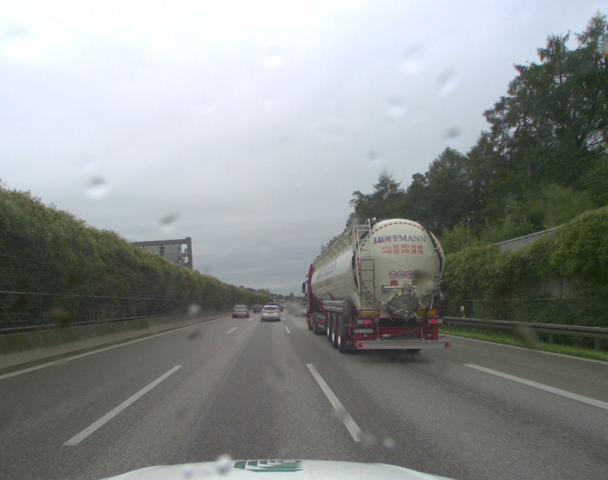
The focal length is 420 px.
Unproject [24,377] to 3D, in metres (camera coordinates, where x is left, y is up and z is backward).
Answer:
(6.05, -2.89, -8.08)

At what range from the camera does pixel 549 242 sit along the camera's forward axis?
55.7 feet

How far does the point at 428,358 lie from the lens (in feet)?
37.6

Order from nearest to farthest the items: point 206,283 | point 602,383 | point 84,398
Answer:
point 84,398 → point 602,383 → point 206,283

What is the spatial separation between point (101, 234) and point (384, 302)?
13156 mm

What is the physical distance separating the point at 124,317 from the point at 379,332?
46.0 feet

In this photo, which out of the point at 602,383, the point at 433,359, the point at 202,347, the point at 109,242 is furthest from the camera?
the point at 109,242

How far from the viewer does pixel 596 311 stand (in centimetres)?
1499

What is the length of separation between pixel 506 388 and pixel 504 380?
72cm

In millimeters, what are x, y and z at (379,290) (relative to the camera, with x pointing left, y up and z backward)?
(-1756, -1228, -10170)

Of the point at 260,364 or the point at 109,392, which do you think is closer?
the point at 109,392

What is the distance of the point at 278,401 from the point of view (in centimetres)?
627

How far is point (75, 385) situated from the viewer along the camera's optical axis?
292 inches

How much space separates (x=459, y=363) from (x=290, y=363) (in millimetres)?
4156

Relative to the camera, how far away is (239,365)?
9.98 meters

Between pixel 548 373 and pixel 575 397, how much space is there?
255 centimetres

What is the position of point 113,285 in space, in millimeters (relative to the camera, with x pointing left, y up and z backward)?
(8665, -2016, -17970)

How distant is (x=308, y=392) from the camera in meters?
6.99

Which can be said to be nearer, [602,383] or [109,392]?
[109,392]

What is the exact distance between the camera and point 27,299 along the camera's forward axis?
11212mm

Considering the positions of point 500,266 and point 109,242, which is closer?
point 109,242

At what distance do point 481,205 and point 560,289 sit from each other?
5230 centimetres

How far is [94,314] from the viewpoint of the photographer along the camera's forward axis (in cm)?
1564
